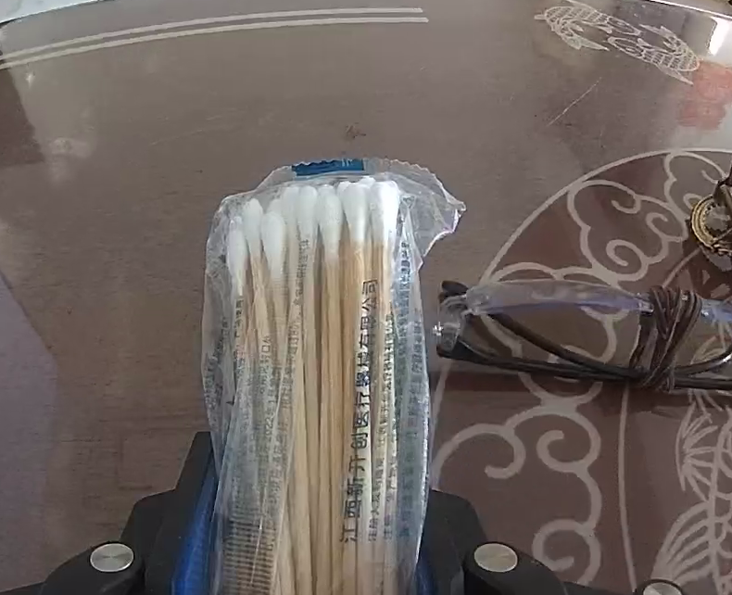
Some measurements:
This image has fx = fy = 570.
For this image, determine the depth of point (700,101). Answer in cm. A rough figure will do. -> 26 centimeters.
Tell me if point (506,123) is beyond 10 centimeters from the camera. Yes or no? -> Yes.
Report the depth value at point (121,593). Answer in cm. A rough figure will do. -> 7 centimeters.
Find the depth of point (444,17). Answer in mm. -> 292 millimeters.
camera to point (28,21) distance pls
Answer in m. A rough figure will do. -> 0.30 meters.
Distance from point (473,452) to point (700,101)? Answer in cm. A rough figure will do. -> 25 centimeters.
